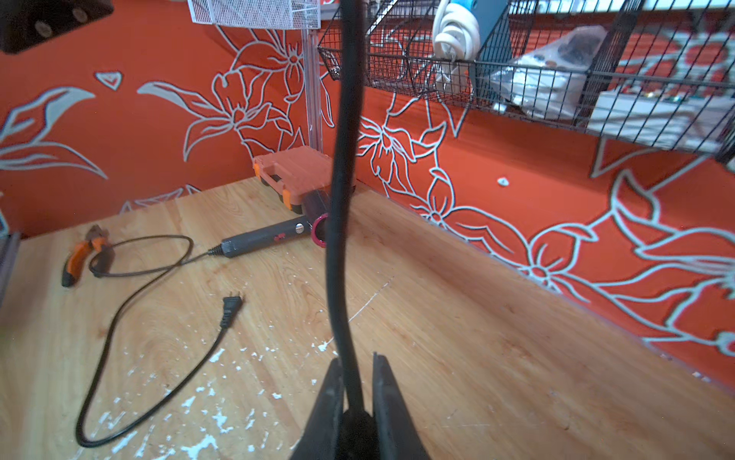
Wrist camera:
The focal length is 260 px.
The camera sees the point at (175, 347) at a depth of 35 cm.
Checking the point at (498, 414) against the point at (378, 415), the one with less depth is the point at (378, 415).
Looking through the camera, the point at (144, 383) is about 31 cm away.
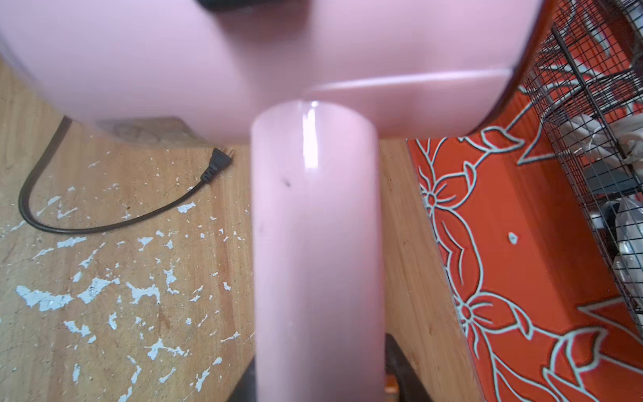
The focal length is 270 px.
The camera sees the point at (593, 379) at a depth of 40 cm.
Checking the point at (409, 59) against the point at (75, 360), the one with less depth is the point at (409, 59).
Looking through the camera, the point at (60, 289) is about 25 cm away.
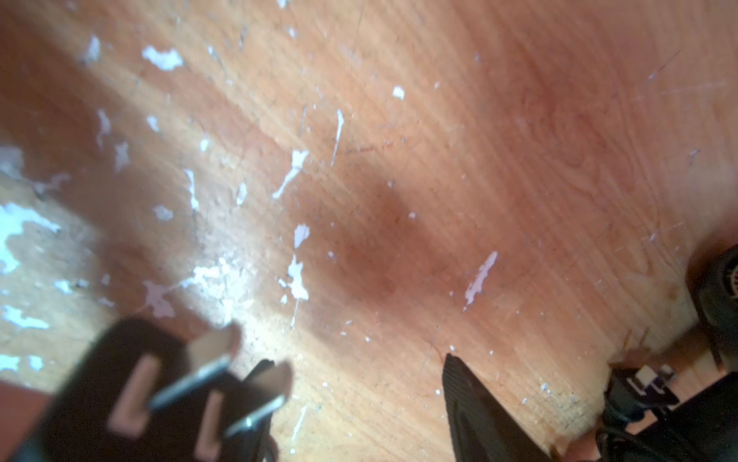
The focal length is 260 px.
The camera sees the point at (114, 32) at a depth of 8 cm.
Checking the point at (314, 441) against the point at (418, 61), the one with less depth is the point at (418, 61).
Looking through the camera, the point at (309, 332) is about 12 cm away.
